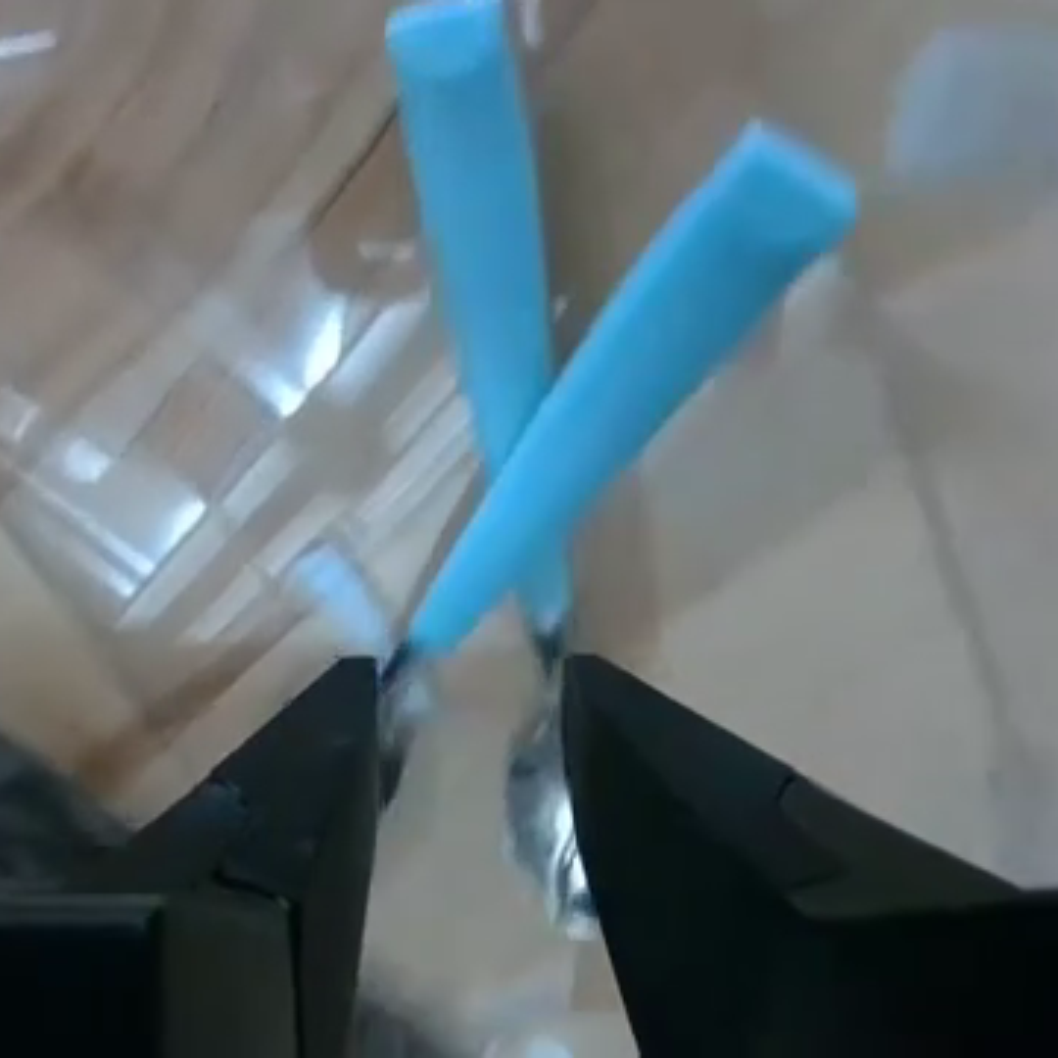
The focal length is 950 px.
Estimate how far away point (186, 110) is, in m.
0.14
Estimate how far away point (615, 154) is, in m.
0.13
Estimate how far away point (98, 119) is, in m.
0.14
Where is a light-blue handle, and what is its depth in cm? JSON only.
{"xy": [768, 216], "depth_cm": 12.5}
